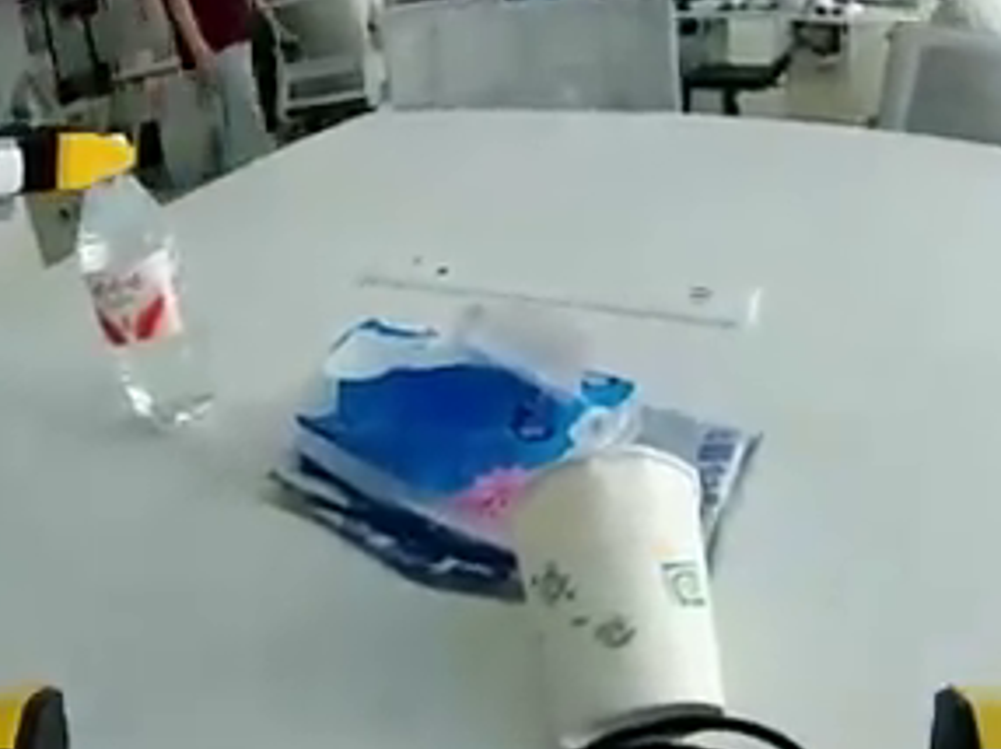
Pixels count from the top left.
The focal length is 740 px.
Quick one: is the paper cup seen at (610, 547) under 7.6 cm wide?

yep

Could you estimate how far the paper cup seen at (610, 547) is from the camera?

Its depth is about 8.5 in.

